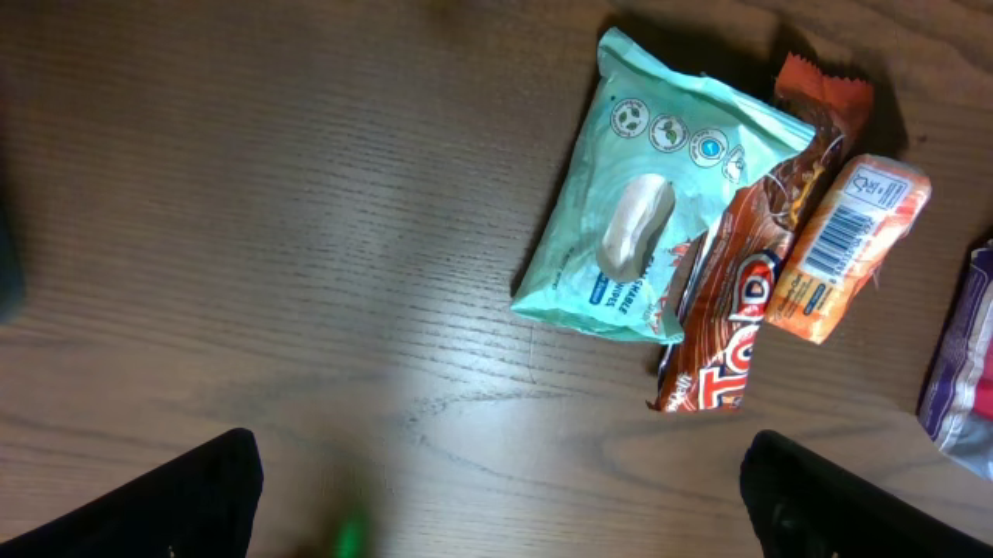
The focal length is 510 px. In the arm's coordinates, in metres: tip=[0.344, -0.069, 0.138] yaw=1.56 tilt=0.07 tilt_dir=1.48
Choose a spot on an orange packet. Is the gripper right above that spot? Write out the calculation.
Orange packet: at (877, 196)
Spot straight below the gripper: (477, 208)
Error right in the image ≈ 0.158 m
Error up in the image ≈ 0.016 m
Image right, in the arm's axes = (cos(yaw), sin(yaw)) = (cos(1.56), sin(1.56)) = (0.011, 1.000)
Image up, in the arm's axes = (-sin(yaw), cos(yaw)) = (-1.000, 0.011)
Move = error right × image right + error up × image up = 0.158 × (0.011, 1.000) + 0.016 × (-1.000, 0.011) = (-0.014, 0.158) m
Target = tip + move = (0.344, -0.069) + (-0.014, 0.158) = (0.330, 0.089) m
Length of the move = √((-0.014)² + 0.158²) = 0.159 m
Lined up (within 0.02 m)? 0.159 ≥ 0.02, so no
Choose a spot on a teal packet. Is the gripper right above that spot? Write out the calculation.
Teal packet: at (680, 140)
Spot straight below the gripper: (477, 208)
Error right in the image ≈ 0.072 m
Error up in the image ≈ 0.038 m
Image right, in the arm's axes = (cos(yaw), sin(yaw)) = (cos(1.56), sin(1.56)) = (0.011, 1.000)
Image up, in the arm's axes = (-sin(yaw), cos(yaw)) = (-1.000, 0.011)
Move = error right × image right + error up × image up = 0.072 × (0.011, 1.000) + 0.038 × (-1.000, 0.011) = (-0.037, 0.072) m
Target = tip + move = (0.344, -0.069) + (-0.037, 0.072) = (0.307, 0.003) m
Length of the move = √((-0.037)² + 0.072²) = 0.081 m
Lined up (within 0.02 m)? 0.081 ≥ 0.02, so no
